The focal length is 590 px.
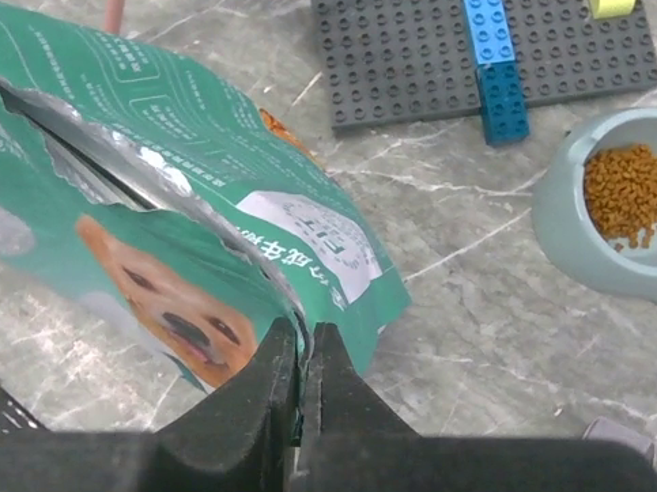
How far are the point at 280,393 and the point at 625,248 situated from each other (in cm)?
47.9

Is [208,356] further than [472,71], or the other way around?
[472,71]

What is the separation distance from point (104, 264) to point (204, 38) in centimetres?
34.0

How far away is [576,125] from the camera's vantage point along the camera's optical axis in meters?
0.52

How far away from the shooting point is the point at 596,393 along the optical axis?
485 millimetres

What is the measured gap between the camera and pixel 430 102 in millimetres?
496

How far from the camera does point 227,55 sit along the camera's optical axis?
20.38 inches

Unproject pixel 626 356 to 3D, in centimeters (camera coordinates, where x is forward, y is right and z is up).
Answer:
(49.0, 25.0, -9.3)

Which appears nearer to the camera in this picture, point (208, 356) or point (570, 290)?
point (208, 356)

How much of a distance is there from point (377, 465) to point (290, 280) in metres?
0.14

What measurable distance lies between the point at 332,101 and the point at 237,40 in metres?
0.10

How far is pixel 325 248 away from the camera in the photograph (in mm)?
193

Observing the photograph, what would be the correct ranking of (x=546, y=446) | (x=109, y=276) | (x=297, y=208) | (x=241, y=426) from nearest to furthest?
(x=546, y=446)
(x=241, y=426)
(x=297, y=208)
(x=109, y=276)

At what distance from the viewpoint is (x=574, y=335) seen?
49.1cm

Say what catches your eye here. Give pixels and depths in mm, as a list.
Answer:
- grey baseplate (399, 60): 501 mm

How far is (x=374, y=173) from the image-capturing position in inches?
19.94

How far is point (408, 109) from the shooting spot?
495mm

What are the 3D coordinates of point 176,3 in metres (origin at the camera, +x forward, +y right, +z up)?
(0.524, -0.134, 0.213)
